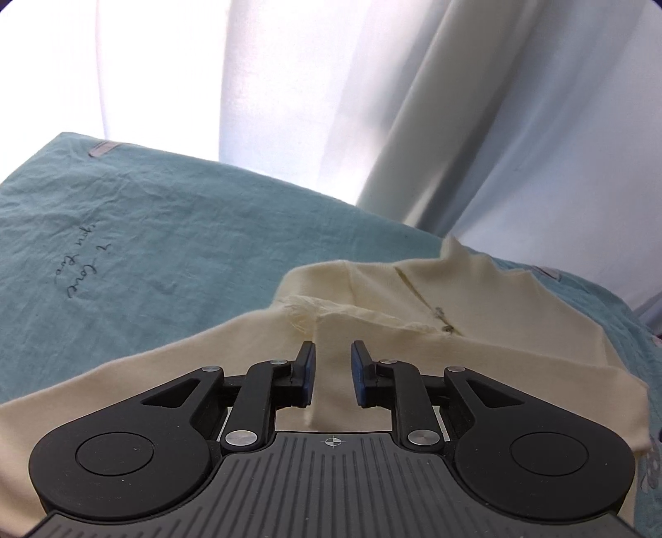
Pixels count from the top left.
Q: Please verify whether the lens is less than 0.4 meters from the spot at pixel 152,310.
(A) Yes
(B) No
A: A
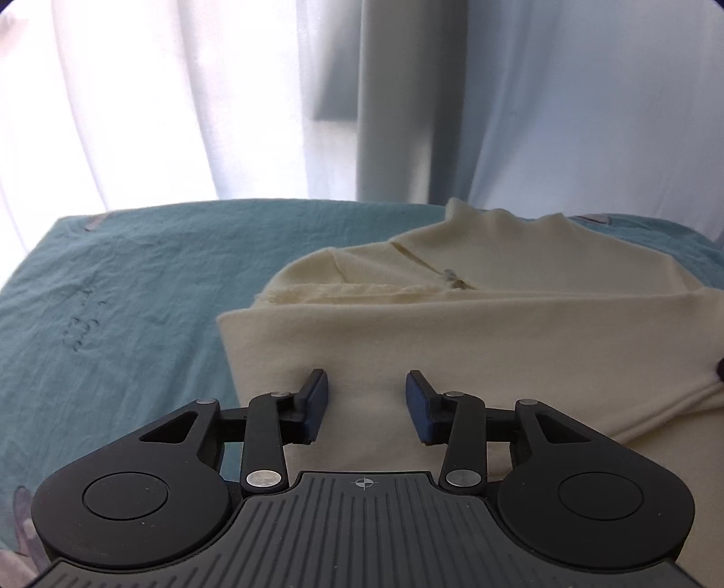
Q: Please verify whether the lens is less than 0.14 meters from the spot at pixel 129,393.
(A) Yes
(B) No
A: B
